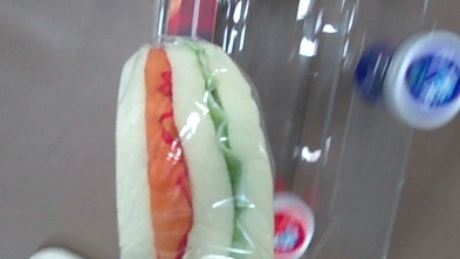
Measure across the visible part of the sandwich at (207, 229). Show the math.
True size: about 4.3 cm
Endpoints: (120, 232), (273, 228)
Size in the image = sqrt((273 - 120)^2 + (232 - 228)^2) = 153 px
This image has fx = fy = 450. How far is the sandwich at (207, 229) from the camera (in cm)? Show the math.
Distance from the camera = focal length * true size / size in the image = 450 * 4.3 / 153 = 12.6 cm
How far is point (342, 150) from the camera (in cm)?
54.5
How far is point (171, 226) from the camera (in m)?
0.122
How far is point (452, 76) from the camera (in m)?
0.301
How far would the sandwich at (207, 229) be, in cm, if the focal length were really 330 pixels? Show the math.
Distance from the camera = focal length * true size / size in the image = 330 * 4.3 / 153 = 9.3 cm
